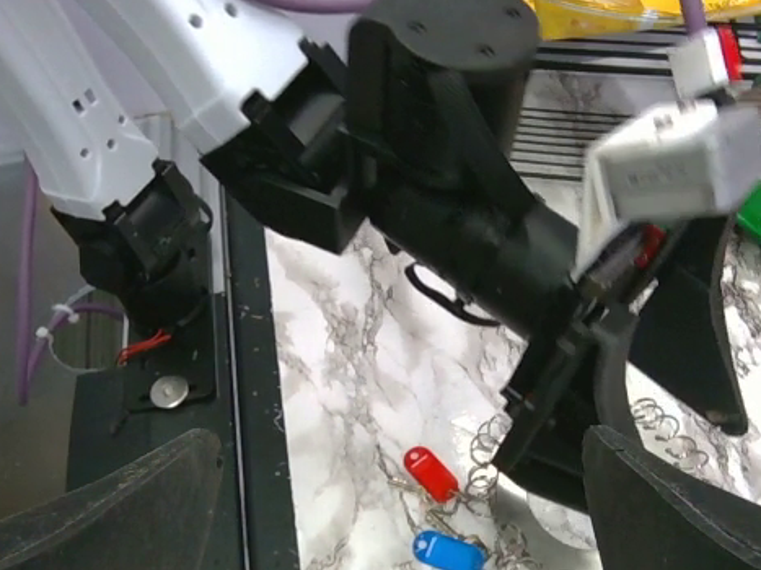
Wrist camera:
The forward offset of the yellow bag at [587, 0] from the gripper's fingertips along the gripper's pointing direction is 41.5 cm.
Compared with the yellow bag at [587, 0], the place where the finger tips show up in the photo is lower.
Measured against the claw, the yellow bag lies right.
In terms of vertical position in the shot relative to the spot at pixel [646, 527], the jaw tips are further up.
